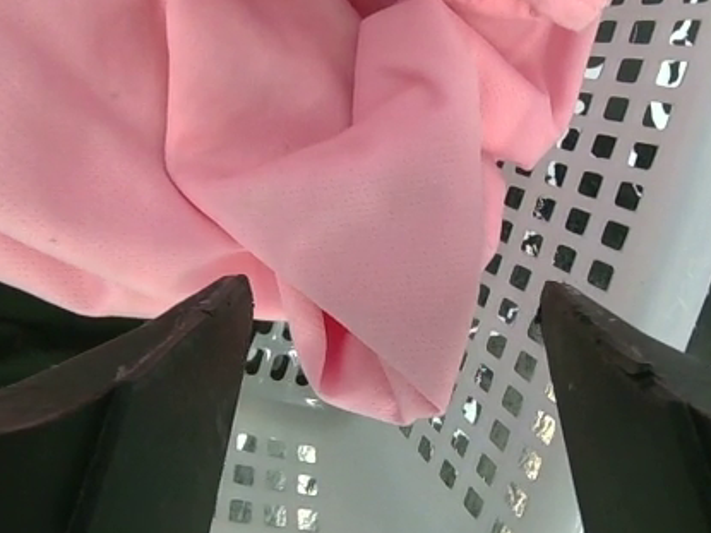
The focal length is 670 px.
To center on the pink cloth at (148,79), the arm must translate left.
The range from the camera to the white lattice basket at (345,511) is 210 mm.
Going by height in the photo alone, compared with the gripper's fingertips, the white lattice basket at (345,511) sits lower.
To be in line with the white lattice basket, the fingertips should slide 17 mm left.
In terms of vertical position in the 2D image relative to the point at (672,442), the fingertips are further up.
